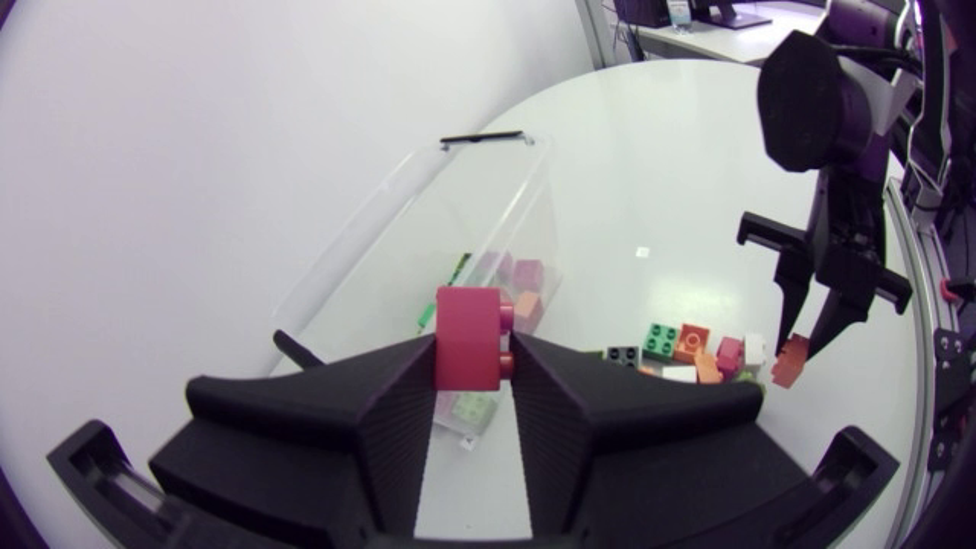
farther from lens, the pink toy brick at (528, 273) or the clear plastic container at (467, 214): The clear plastic container.
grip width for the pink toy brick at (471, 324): 0.018 metres.
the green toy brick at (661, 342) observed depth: 0.288 metres.
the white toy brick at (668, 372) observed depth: 0.253 metres.
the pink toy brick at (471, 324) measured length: 0.030 metres.
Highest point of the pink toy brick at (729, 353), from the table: 0.033 metres.
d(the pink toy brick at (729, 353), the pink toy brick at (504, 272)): 0.220 metres.
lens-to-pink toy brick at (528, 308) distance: 0.343 metres.
